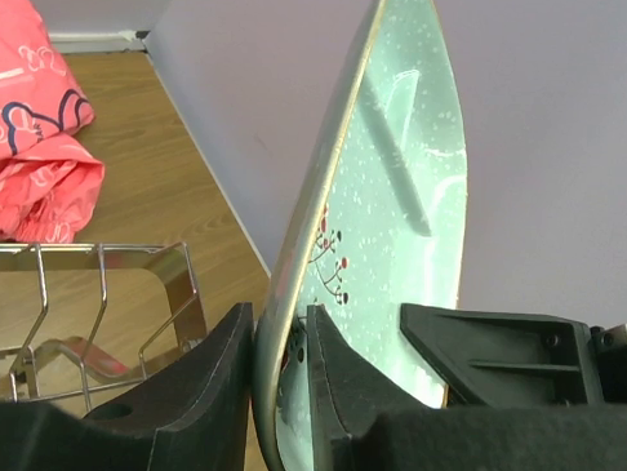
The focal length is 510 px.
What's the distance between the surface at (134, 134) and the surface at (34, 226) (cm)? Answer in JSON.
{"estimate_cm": 22.8}
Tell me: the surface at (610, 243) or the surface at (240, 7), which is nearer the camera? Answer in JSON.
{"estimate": "surface at (610, 243)"}
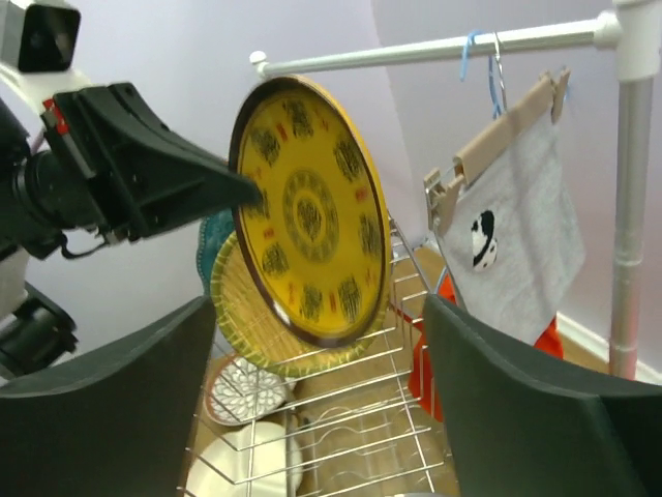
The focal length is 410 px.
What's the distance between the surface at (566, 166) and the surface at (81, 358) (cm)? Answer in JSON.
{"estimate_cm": 68.8}
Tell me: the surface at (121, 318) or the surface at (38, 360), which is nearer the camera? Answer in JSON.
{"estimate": "surface at (38, 360)"}
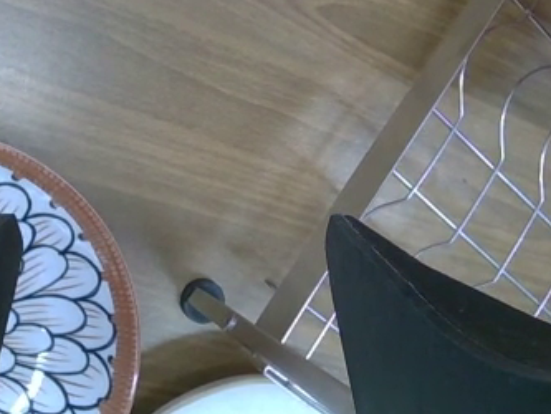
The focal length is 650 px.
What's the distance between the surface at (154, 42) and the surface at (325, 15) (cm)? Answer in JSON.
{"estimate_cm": 10.3}
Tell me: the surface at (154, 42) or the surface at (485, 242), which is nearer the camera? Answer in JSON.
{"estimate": "surface at (154, 42)"}
